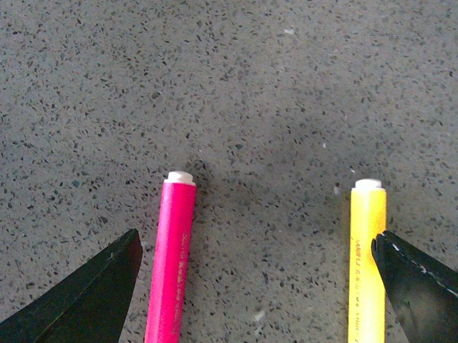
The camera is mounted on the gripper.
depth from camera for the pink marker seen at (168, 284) approximately 0.122 m
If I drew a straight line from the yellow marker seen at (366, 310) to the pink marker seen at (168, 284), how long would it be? approximately 0.086 m
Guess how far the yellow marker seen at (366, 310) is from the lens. approximately 0.122 m
